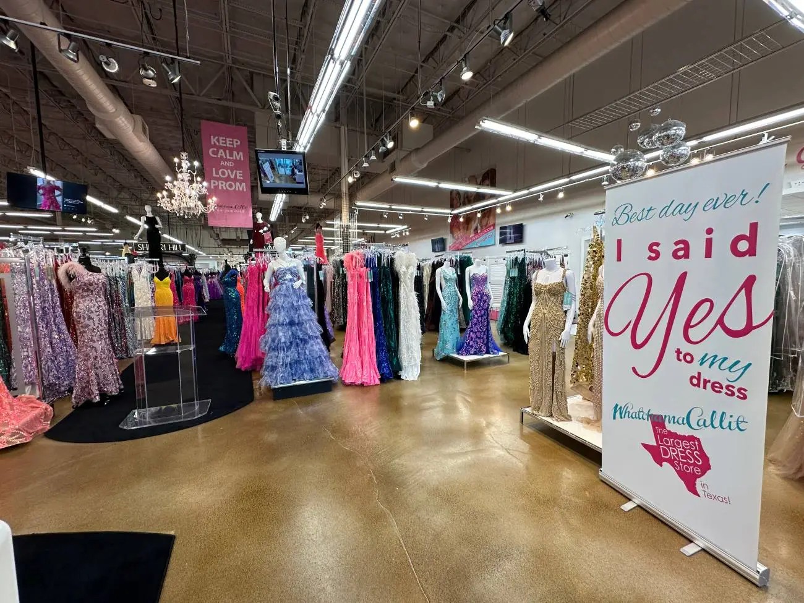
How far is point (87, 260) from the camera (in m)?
4.141
